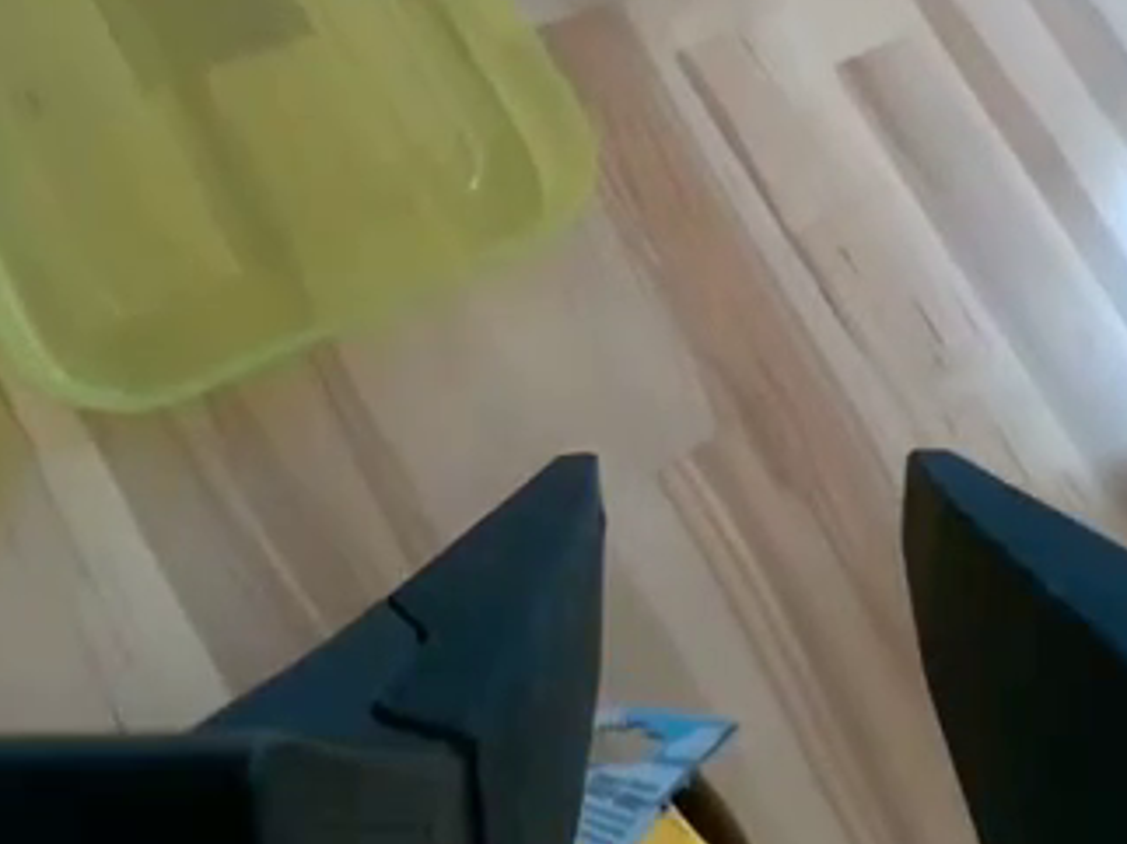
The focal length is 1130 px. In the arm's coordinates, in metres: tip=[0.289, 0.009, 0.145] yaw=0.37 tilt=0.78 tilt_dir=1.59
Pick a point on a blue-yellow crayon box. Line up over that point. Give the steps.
Blue-yellow crayon box: pixel (652, 821)
Spot straight below the gripper: (482, 630)
Gap right in the image ≈ 0.017 m
Gap up in the image ≈ -0.034 m
Image right, in the arm's axes = (cos(yaw), sin(yaw)) = (cos(0.37), sin(0.37)) = (0.932, 0.362)
Image up, in the arm's axes = (-sin(yaw), cos(yaw)) = (-0.362, 0.932)
Move = gap right · image right + gap up · image up = 0.017 · (0.932, 0.362) + (-0.034) · (-0.362, 0.932) = (0.028, -0.026) m
Goal = tip + move = (0.289, 0.009) + (0.028, -0.026) = (0.317, -0.017) m
Distance to move = √(0.028² + (-0.026)²) = 0.038 m
Lined up already (within 0.02 m)? 0.038 ≥ 0.02, so no
